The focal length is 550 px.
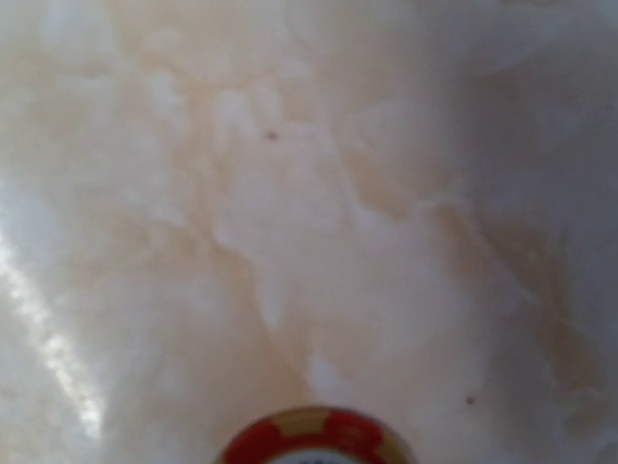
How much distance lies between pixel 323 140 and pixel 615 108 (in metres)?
0.056

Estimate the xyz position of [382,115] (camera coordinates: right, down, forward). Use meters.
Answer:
(0.012, -0.019, 0.091)

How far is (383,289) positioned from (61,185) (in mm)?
57

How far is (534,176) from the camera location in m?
0.095

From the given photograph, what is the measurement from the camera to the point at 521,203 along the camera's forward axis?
0.313 feet

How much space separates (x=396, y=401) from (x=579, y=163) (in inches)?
2.16

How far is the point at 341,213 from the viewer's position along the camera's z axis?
0.092 metres

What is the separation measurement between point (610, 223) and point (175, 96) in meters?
0.082

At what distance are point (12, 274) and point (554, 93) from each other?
0.328ft

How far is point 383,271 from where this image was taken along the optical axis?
0.307 feet

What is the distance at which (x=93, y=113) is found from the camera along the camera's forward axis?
8.5 centimetres

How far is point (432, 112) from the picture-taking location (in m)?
0.092

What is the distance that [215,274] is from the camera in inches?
3.56

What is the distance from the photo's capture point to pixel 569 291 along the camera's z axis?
0.098 metres

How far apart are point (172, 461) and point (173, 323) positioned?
2.6cm

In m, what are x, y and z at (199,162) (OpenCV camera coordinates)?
(-0.018, -0.011, 0.088)

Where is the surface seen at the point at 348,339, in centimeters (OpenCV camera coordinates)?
(0.7, 1.8, 9.4)

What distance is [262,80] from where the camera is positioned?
8.8 centimetres
